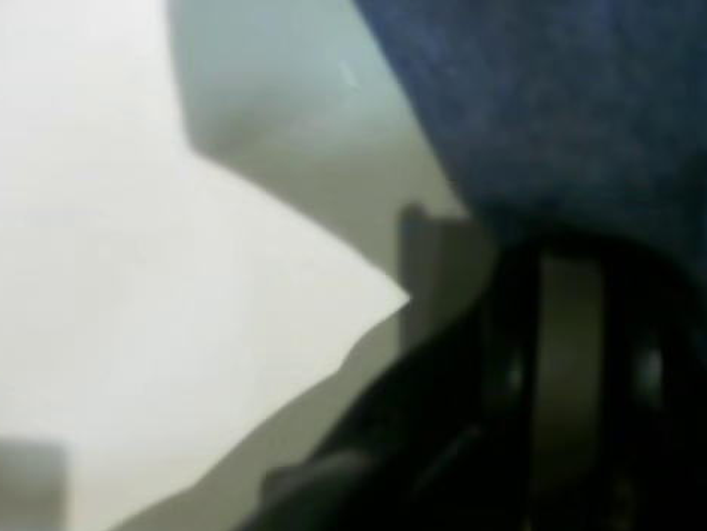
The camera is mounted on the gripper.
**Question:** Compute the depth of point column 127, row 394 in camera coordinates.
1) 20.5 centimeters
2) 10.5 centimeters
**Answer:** 2)

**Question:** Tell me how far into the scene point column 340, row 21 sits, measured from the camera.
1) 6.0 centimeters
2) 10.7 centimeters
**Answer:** 2)

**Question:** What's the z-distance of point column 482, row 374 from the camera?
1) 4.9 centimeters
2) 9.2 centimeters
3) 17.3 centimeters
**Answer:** 2)

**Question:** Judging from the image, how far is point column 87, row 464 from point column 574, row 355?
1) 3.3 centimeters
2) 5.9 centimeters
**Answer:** 2)

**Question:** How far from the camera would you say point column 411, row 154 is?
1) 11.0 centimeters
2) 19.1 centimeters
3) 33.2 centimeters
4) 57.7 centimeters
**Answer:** 1)

